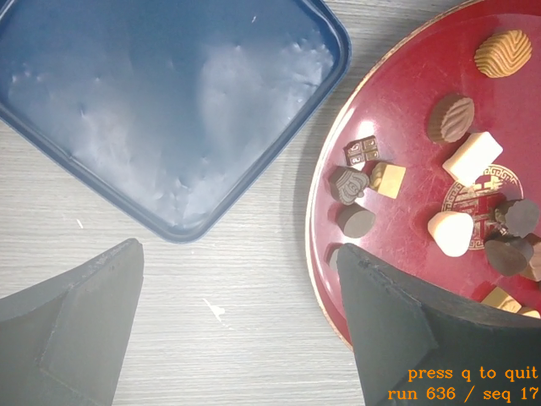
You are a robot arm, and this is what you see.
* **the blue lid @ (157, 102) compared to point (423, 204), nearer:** the blue lid @ (157, 102)
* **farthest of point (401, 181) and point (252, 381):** point (252, 381)
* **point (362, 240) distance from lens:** 28.9 cm
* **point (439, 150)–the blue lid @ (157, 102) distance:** 20.8 cm
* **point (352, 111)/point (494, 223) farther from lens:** point (494, 223)
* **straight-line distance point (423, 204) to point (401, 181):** 4.5 cm
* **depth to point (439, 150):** 28.2 cm
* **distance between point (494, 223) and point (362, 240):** 11.2 cm
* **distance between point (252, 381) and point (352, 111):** 23.4 cm
